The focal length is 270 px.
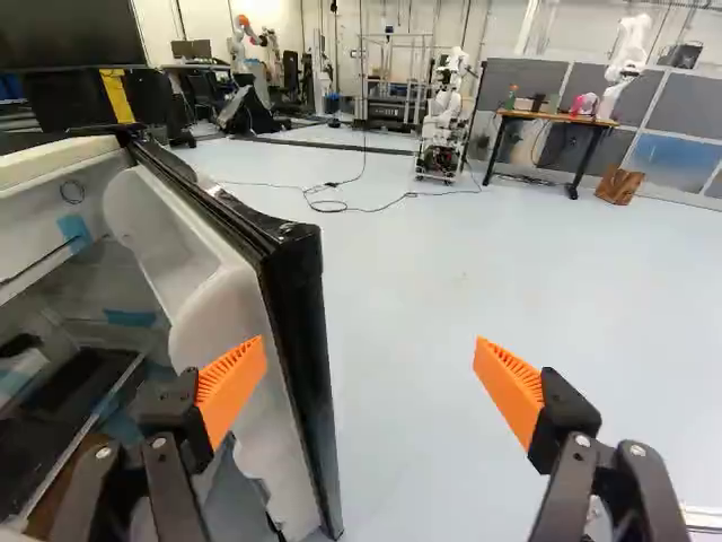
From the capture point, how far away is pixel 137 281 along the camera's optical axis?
552mm

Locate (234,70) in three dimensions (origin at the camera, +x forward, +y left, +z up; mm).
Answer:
(4613, 2420, 3709)

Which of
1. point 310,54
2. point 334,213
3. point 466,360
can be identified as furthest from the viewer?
point 310,54

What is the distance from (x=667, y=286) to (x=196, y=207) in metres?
2.404

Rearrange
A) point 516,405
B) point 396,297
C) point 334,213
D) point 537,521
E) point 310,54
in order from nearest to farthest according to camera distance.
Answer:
point 537,521, point 516,405, point 396,297, point 334,213, point 310,54

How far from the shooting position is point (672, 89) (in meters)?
2.482

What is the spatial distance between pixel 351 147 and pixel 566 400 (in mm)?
4732

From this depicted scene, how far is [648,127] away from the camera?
106.47 inches

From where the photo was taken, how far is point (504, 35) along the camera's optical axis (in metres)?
5.887

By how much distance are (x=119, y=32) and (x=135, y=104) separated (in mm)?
885

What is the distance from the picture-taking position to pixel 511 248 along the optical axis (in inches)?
74.08

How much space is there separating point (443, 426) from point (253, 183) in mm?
2781

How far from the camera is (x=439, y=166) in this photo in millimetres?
2947

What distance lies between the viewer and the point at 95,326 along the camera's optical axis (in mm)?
605

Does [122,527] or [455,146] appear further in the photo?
[455,146]

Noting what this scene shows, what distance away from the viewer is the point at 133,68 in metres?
2.794

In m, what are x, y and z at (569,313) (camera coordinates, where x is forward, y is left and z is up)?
(1.371, -1.005, -0.155)

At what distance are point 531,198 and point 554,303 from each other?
1818 millimetres

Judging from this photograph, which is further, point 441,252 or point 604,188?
point 604,188

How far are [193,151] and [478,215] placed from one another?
379.5 cm

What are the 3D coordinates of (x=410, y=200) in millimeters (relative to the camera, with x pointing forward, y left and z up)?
(2534, -353, 776)

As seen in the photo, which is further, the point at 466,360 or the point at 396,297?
the point at 396,297

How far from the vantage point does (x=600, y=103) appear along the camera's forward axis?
8.186ft
